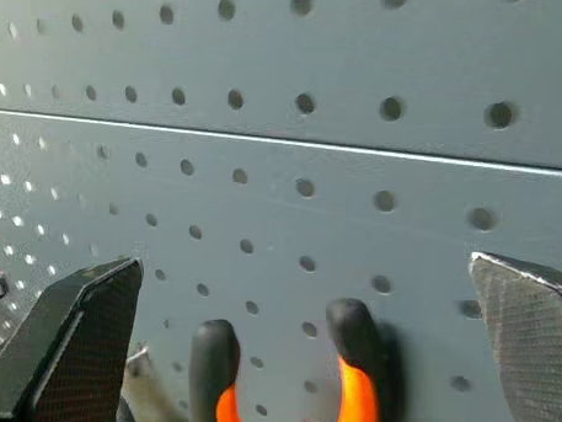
**point <293, 73> or point <194, 140> nearer to camera
Reply in plain English.**
In the comparison between point <293, 73> and point <194, 140>, the closer to the camera is point <293, 73>.

**Taking point <411, 110> as the closer one, how much farther is point <266, 154>? Reply in plain English.**
Subtracting the depth of point <411, 110> from that of point <266, 154> gives 3.1 cm.

**i need the depth for point <349, 195>
Reply in plain English.**
Point <349, 195> is at a depth of 14.8 cm.

